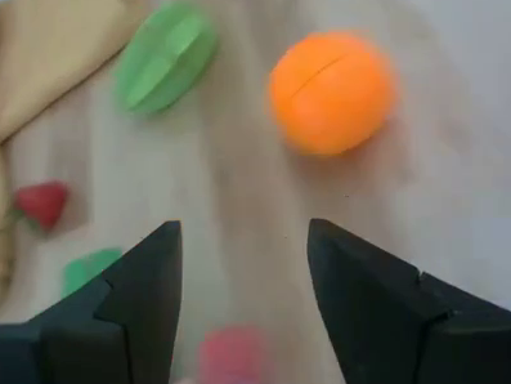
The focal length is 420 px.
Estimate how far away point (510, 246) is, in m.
0.154
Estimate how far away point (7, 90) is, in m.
0.378
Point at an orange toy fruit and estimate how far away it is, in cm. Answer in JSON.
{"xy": [331, 76], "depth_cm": 16.7}
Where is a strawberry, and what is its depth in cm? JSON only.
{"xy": [40, 199], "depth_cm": 27.3}
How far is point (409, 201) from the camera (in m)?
0.178
